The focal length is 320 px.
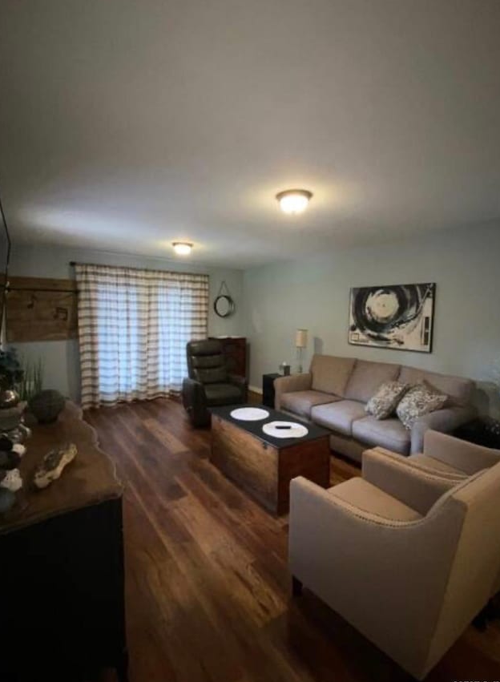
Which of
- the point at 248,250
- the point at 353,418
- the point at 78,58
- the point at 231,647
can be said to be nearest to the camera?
the point at 78,58

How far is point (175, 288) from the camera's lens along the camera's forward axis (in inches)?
207

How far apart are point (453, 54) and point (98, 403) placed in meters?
5.02

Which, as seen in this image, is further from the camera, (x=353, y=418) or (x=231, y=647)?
(x=353, y=418)

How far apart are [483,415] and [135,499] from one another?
320cm

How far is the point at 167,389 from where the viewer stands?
533 cm

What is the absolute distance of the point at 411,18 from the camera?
94 centimetres

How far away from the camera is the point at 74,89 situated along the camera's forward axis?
129 cm

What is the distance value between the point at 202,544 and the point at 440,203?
2.98 metres

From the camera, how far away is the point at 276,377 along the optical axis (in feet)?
15.0

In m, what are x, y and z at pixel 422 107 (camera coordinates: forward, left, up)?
(1.34, -0.73, 0.98)

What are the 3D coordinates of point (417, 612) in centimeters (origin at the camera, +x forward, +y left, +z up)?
(110, -58, -95)

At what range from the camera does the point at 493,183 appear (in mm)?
2101

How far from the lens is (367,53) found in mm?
1072

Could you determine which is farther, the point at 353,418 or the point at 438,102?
the point at 353,418

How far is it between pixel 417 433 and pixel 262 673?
6.27ft

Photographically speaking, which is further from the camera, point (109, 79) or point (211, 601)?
point (211, 601)

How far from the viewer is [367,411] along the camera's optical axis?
3228 millimetres

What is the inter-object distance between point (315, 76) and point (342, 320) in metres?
3.40

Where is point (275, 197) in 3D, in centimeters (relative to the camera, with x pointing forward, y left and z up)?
(237, -19, 107)

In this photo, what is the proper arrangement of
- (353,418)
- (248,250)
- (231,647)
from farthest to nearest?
(248,250) > (353,418) > (231,647)

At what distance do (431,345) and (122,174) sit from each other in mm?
3257

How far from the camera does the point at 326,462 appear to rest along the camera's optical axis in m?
2.48
